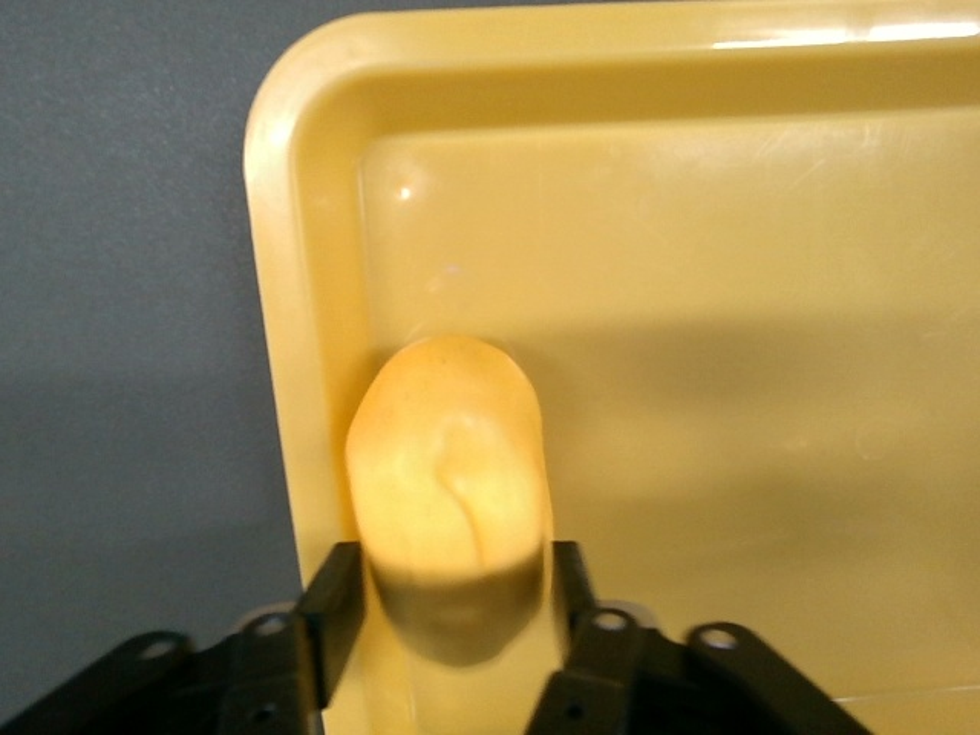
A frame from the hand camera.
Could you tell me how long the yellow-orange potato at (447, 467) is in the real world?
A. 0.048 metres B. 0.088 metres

B

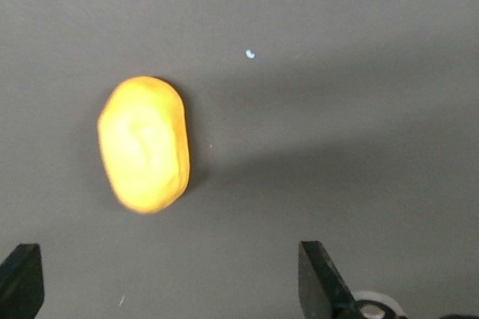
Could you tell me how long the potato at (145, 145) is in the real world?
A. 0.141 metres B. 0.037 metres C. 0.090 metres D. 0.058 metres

C

